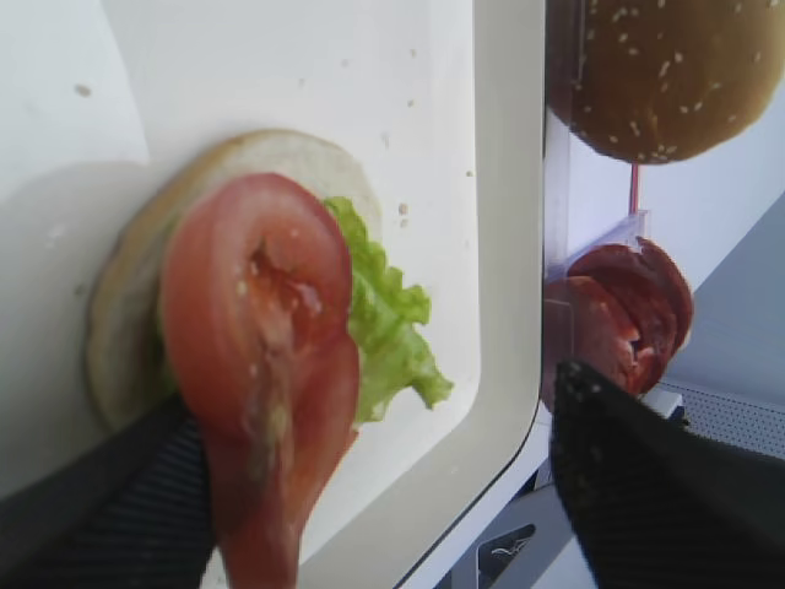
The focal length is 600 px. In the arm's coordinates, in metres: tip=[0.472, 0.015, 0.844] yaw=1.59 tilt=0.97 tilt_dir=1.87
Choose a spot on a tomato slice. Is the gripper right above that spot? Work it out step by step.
Tomato slice: pixel (258, 273)
Where the gripper would land: (220, 359)
Gap right in the picture ≈ -0.023 m, after correcting for the viewing angle (in raw pixels, the point is right of the landing spot)
Gap up in the picture ≈ 0.029 m
Picture right, in the arm's axes = (cos(yaw), sin(yaw)) = (cos(1.59), sin(1.59)) = (-0.019, 1.000)
Picture up, in the arm's axes = (-sin(yaw), cos(yaw)) = (-1.000, -0.019)
Move = gap right × picture right + gap up × picture up = -0.023 × (-0.019, 1.000) + 0.029 × (-1.000, -0.019) = (-0.029, -0.024) m
Goal = tip + move = (0.472, 0.015) + (-0.029, -0.024) = (0.443, -0.009) m
Distance to move = √((-0.029)² + (-0.024)²) = 0.038 m
Lined up (within 0.02 m)? 0.038 ≥ 0.02, so no
